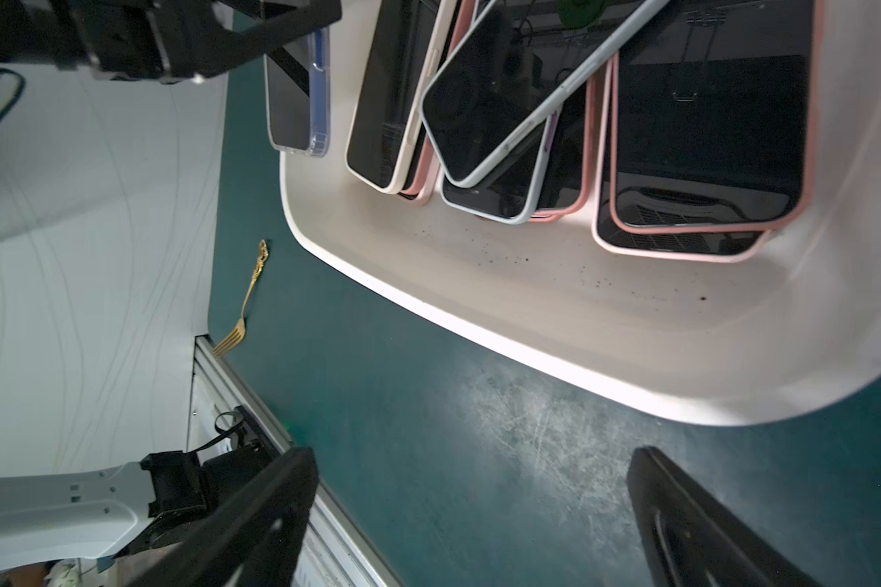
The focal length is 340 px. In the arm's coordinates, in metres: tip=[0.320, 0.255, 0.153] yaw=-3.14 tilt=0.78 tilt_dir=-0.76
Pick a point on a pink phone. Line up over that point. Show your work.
Pink phone: at (717, 96)
Where the gripper would land: (598, 375)
Error right in the picture ≈ 0.061 m
Error up in the picture ≈ 0.128 m
Picture right, in the arm's axes = (cos(yaw), sin(yaw)) = (cos(-3.14), sin(-3.14)) = (-1.000, -0.002)
Picture up, in the arm's axes = (-sin(yaw), cos(yaw)) = (0.002, -1.000)
Move = error right × picture right + error up × picture up = 0.061 × (-1.000, -0.002) + 0.128 × (0.002, -1.000) = (-0.061, -0.128) m
Target = tip + move = (0.320, 0.255) + (-0.061, -0.128) = (0.259, 0.127) m
Distance to move = √((-0.061)² + (-0.128)²) = 0.142 m
Lined up to begin with (within 0.02 m)? 0.142 ≥ 0.02, so no
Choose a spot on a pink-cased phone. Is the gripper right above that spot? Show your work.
Pink-cased phone: at (780, 222)
Where the gripper would land: (598, 375)
Error right in the picture ≈ 0.081 m
Error up in the picture ≈ 0.075 m
Picture right, in the arm's axes = (cos(yaw), sin(yaw)) = (cos(-3.14), sin(-3.14)) = (-1.000, -0.002)
Picture up, in the arm's axes = (-sin(yaw), cos(yaw)) = (0.002, -1.000)
Move = error right × picture right + error up × picture up = 0.081 × (-1.000, -0.002) + 0.075 × (0.002, -1.000) = (-0.081, -0.075) m
Target = tip + move = (0.320, 0.255) + (-0.081, -0.075) = (0.239, 0.180) m
Distance to move = √((-0.081)² + (-0.075)²) = 0.110 m
Lined up (within 0.02 m)? 0.110 ≥ 0.02, so no
